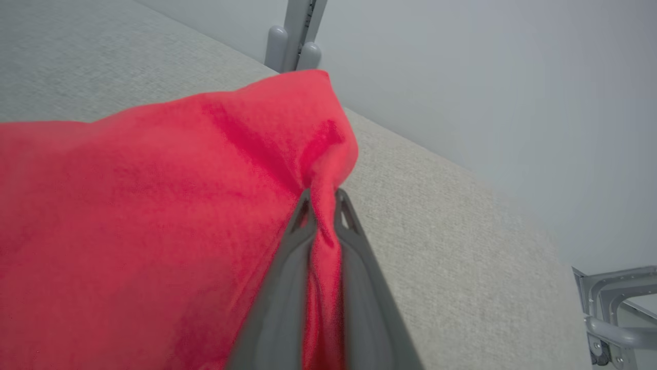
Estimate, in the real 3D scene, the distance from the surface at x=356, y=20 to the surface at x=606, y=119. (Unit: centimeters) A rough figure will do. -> ~44 centimeters
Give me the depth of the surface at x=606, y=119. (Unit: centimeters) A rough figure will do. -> ~39 centimeters
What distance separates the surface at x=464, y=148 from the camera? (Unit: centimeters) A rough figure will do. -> ~53 centimeters
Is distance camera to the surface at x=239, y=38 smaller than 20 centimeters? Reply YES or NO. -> NO
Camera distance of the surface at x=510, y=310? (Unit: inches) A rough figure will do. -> ~8 inches
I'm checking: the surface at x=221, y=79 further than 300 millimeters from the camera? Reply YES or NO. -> NO
